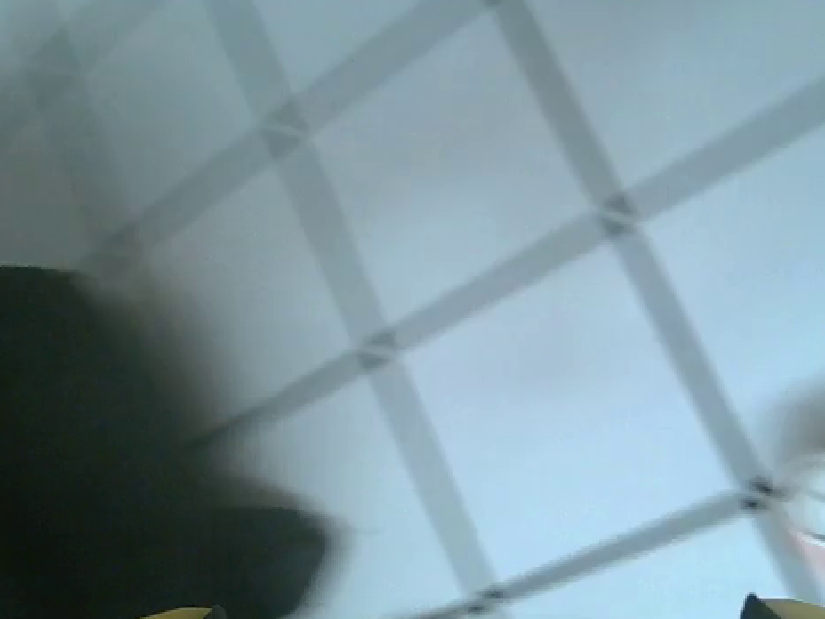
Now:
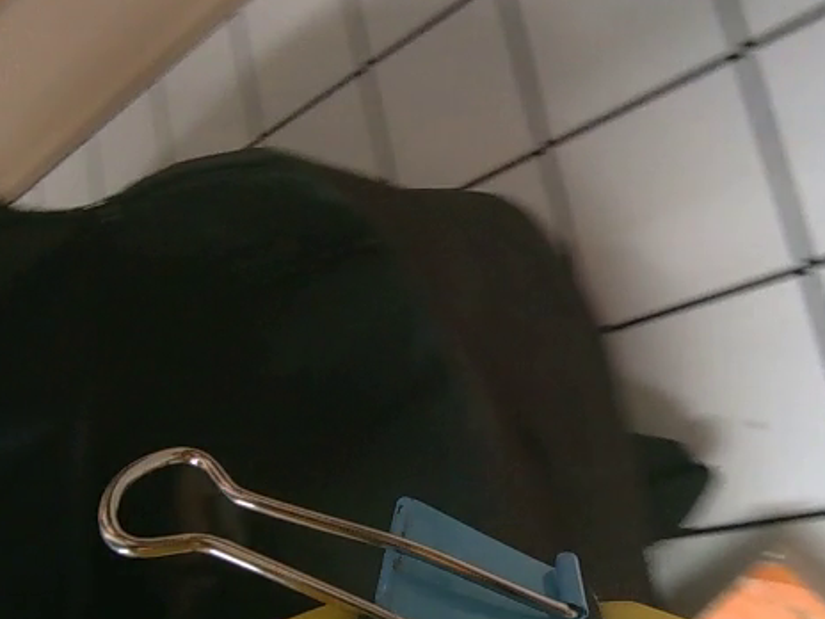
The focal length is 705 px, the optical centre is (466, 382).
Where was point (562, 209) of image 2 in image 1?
[153, 314]
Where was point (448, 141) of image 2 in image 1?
[36, 251]
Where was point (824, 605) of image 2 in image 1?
out of view
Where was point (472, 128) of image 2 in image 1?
[57, 235]
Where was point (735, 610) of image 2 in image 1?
out of view
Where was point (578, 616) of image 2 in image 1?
on the gripper
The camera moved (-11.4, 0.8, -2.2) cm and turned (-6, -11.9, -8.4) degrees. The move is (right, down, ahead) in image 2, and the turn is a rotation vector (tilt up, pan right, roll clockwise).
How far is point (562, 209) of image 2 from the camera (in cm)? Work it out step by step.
In image 1: (153, 314)
Lens distortion: small
Without the rotation = (153, 314) rotated by (6, 11.9, 8.4) degrees = (329, 213)
Parallax in x = 329 - 562 = -233 px
Pixels from centre = 329 - 466 = -137 px
Depth = (focal length * move right - pixels from centre * move ahead) / parallax = (705 * (-11.4) - (-137) * (-2.2)) / (-233) = (-8037 - 301.4) / (-233) = -8338.4 / (-233) = 35.8 cm
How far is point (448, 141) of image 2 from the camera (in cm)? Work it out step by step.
In image 1: (36, 251)
Lens distortion: small
Without the rotation = (36, 251) rotated by (6, 11.9, 8.4) degrees = (234, 141)
Parallax in x = 234 - 448 = -214 px
Pixels from centre = 234 - 466 = -232 px
Depth = (focal length * move right - pixels from centre * move ahead) / parallax = (705 * (-11.4) - (-232) * (-2.2)) / (-214) = (-8037 - 510.4) / (-214) = -8547.4 / (-214) = 39.9 cm
